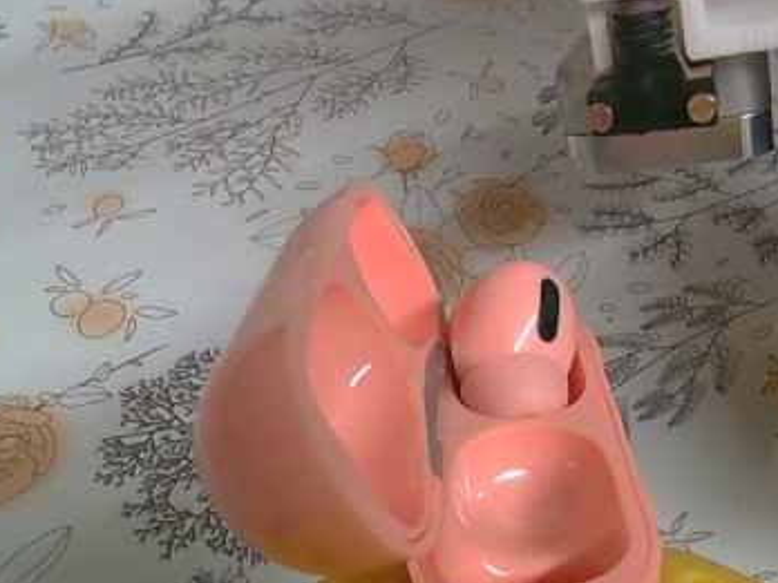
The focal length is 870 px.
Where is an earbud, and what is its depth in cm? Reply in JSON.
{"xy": [510, 325], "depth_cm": 9.6}
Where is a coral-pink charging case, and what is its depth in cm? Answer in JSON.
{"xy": [343, 456], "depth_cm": 6.1}
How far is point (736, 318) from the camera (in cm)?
25.1
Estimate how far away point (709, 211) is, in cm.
27.9
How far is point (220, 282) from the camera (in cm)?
23.9
